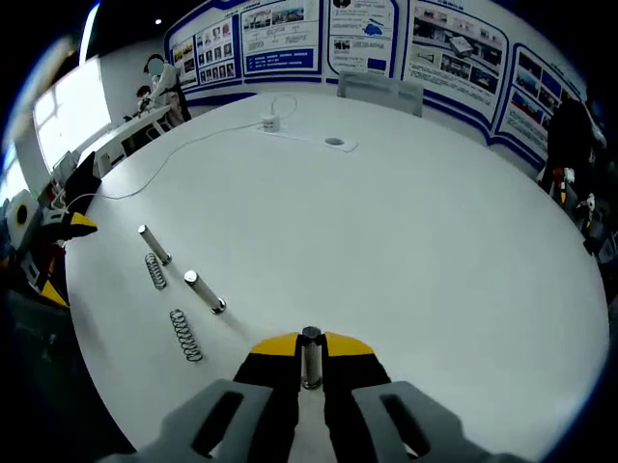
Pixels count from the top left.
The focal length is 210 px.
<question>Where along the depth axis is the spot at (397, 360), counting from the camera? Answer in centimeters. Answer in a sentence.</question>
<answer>The range from the camera to the spot at (397, 360) is 14.2 cm.</answer>
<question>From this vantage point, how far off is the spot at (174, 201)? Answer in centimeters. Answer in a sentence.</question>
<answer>From the lens, the spot at (174, 201) is about 27.8 cm away.</answer>
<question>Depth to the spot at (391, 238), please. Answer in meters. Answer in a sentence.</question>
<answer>Measured from the camera, the spot at (391, 238) is 0.231 m away.</answer>
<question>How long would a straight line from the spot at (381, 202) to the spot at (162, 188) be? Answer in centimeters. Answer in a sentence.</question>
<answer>The distance separating the spot at (381, 202) and the spot at (162, 188) is roughly 39.0 cm.</answer>
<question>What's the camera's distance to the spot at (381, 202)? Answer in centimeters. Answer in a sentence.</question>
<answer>The depth of the spot at (381, 202) is 27.6 cm.</answer>
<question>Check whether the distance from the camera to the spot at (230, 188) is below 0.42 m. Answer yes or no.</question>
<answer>yes</answer>
